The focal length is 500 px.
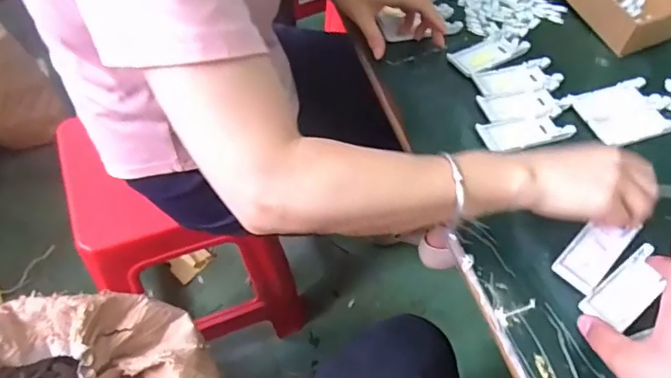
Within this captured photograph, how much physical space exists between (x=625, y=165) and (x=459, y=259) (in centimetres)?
15.9

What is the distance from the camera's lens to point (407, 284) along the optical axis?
3.777ft

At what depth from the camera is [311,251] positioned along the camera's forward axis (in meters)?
1.192

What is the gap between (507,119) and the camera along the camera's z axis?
0.551 metres

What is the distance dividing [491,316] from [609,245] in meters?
0.145

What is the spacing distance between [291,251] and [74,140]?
0.522m

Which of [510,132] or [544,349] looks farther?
[510,132]

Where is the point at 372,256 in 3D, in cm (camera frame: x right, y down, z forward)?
(9.2, 16.5, 119.0)

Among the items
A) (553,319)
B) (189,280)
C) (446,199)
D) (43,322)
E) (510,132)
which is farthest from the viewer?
(189,280)

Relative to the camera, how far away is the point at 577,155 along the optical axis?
0.403 meters

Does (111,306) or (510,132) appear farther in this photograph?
(111,306)

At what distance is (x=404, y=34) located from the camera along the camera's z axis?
0.620 metres

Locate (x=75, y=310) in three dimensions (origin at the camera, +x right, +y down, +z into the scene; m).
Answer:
(-0.313, 0.149, 0.613)

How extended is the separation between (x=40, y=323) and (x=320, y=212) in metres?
0.455

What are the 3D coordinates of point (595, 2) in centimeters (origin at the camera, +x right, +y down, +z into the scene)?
(33.7, -23.9, 64.9)

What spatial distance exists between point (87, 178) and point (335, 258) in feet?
1.862

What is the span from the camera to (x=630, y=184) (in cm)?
39.5

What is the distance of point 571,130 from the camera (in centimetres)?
53.9

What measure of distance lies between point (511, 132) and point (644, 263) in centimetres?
18.5

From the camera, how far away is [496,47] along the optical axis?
0.624 meters

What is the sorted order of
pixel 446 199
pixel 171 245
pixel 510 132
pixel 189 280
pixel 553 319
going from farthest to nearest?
pixel 189 280
pixel 171 245
pixel 510 132
pixel 553 319
pixel 446 199

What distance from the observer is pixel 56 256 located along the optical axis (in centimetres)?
124.2

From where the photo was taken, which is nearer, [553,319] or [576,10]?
[553,319]
